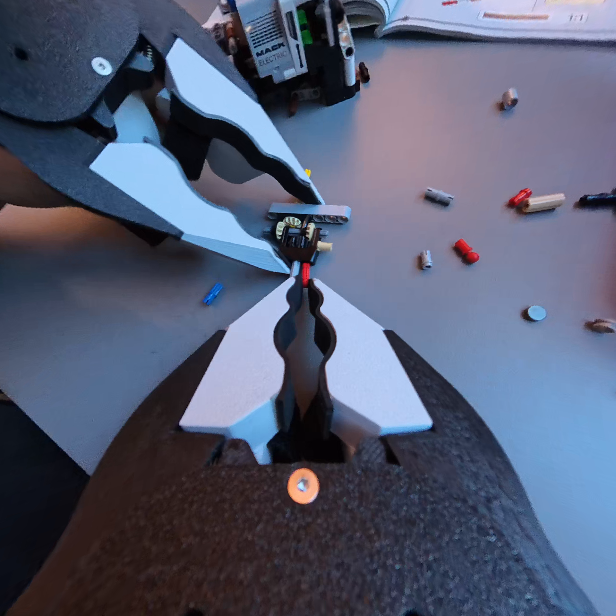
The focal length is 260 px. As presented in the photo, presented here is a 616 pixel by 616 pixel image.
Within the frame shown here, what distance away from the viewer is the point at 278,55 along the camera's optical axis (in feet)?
0.54

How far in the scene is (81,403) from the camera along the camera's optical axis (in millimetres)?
171

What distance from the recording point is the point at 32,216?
0.24 m

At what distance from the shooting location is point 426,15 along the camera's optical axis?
7.45 inches

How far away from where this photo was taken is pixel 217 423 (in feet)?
0.21

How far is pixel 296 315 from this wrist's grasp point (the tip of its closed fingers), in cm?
2.1

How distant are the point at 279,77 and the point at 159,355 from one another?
0.20 metres

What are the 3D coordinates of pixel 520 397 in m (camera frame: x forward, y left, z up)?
(0.121, -0.099, -0.042)

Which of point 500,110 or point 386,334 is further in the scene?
point 500,110

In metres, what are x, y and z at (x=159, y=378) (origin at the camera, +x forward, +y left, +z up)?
(0.164, 0.095, -0.045)

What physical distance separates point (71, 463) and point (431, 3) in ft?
1.33

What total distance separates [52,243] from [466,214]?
1.052 feet

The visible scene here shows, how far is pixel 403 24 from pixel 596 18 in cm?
11.8

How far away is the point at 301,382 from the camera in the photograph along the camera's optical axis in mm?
144

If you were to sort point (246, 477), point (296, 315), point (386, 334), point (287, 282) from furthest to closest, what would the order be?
1. point (296, 315)
2. point (287, 282)
3. point (386, 334)
4. point (246, 477)

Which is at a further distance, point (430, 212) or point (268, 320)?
point (430, 212)

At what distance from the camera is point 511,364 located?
12.5cm

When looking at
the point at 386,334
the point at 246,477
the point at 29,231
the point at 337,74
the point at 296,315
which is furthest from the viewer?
the point at 29,231

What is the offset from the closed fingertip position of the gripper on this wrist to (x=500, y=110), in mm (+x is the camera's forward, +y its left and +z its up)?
(11, -123, 110)

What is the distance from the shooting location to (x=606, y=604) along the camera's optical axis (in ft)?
0.32

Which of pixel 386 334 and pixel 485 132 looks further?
pixel 485 132

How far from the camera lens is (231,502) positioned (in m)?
0.05

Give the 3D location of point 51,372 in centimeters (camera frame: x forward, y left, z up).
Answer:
(18.4, 18.3, -4.6)

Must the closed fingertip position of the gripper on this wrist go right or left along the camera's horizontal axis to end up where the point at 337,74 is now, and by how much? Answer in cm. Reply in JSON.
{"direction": "right", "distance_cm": 2.2}

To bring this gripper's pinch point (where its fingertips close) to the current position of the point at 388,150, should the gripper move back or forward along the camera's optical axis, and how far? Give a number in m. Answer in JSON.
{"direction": "forward", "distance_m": 0.022}

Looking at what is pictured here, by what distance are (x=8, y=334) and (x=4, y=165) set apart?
0.16 m

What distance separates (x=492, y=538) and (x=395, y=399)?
0.102ft
